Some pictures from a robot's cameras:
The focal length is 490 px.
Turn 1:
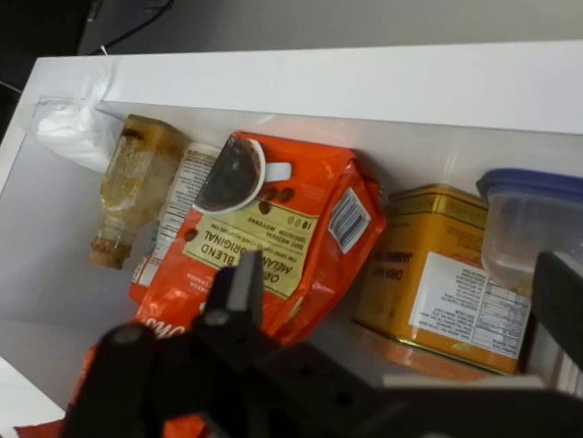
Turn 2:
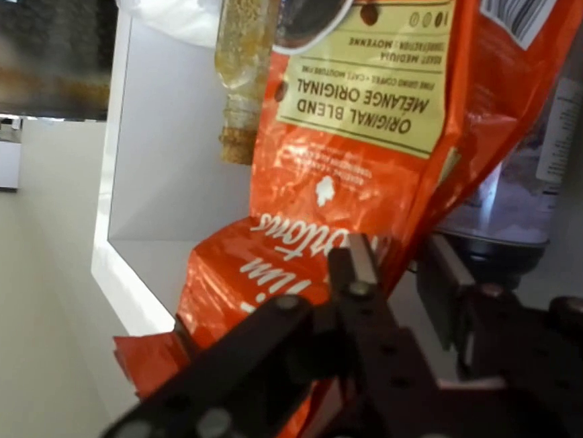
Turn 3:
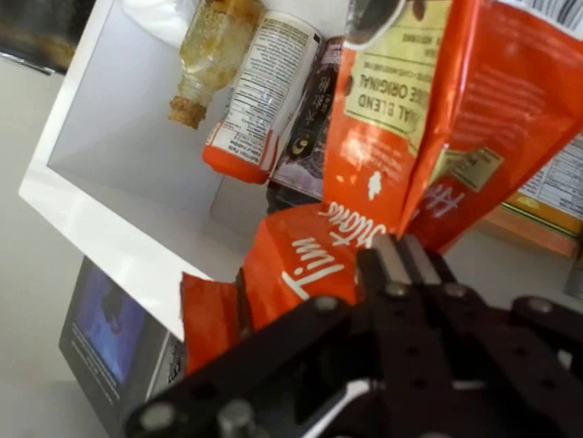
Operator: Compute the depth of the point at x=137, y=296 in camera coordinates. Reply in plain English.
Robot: It's about 31.6 centimetres away.
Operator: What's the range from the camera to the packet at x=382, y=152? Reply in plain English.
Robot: Maybe 17.2 centimetres.
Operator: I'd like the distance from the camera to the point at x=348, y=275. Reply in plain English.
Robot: About 17.2 centimetres from the camera.
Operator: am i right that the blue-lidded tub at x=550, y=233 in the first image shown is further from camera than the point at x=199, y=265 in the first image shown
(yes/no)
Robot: no
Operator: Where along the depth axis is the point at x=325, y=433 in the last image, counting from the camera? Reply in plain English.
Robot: Approximately 8.8 centimetres.
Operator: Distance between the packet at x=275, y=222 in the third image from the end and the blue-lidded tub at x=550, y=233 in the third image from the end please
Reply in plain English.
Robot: They're about 14.9 centimetres apart.
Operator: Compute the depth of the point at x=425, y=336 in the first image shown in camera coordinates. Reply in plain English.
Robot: Approximately 28.7 centimetres.
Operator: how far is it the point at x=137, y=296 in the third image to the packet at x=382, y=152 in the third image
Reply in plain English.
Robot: It comes to 20.7 centimetres.
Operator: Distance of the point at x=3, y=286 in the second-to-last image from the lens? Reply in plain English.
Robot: Its depth is about 160.8 centimetres.
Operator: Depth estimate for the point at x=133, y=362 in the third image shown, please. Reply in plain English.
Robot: I'd estimate 42.6 centimetres.
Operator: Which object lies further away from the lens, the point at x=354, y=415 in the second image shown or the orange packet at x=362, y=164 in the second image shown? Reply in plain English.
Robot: The orange packet at x=362, y=164 in the second image shown, I'd say.
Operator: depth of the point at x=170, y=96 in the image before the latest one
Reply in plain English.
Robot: Approximately 38.3 centimetres.
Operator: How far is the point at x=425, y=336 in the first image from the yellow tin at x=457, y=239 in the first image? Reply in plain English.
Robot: 6.2 centimetres
